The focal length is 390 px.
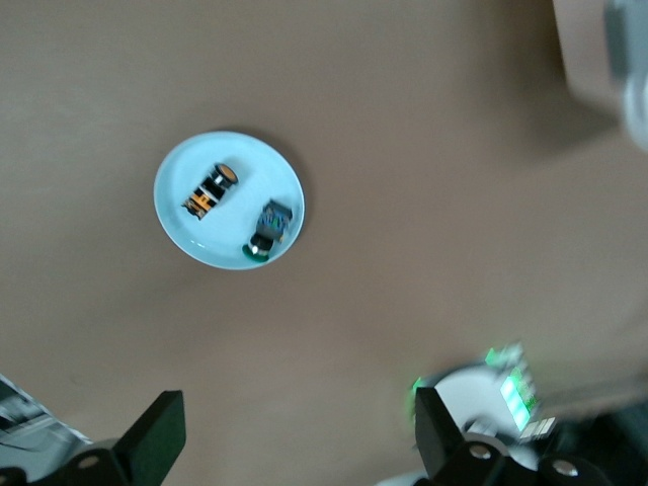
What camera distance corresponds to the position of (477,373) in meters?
0.672

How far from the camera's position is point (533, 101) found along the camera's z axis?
46.6 centimetres

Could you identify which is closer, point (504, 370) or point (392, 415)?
point (504, 370)

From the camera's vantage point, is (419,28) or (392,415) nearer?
(419,28)

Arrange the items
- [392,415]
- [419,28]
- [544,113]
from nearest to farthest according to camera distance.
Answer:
[419,28] < [544,113] < [392,415]

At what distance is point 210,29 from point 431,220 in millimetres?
353

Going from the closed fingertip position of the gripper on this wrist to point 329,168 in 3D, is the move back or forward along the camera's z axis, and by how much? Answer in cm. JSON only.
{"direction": "forward", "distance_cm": 33.2}

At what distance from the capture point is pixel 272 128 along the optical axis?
0.468m

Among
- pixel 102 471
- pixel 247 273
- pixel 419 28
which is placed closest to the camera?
pixel 102 471

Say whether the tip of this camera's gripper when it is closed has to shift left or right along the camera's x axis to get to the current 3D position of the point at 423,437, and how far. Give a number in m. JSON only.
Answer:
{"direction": "right", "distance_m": 0.044}

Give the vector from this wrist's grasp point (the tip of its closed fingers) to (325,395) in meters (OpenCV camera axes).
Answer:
(0.007, 0.201, 0.532)

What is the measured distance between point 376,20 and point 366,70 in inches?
1.97

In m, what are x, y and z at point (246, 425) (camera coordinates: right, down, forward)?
(-0.150, 0.332, 0.727)

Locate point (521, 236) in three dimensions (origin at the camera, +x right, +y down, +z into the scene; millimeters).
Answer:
(277, -16, 556)

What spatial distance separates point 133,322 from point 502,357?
23.98 inches

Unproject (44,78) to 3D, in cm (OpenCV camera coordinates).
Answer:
(-31.3, -18.7, 43.1)

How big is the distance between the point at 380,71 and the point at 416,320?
1.220 feet

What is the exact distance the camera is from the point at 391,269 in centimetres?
57.3

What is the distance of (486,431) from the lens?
600mm

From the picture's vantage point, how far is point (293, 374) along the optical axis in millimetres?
666

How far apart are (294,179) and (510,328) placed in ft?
1.420

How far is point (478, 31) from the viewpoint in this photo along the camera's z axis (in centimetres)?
42.8

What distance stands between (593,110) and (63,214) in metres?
0.682

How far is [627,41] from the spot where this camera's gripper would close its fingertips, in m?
0.351

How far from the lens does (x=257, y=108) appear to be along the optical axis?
457mm

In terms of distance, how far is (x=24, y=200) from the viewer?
1.634 feet

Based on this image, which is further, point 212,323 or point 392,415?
point 392,415
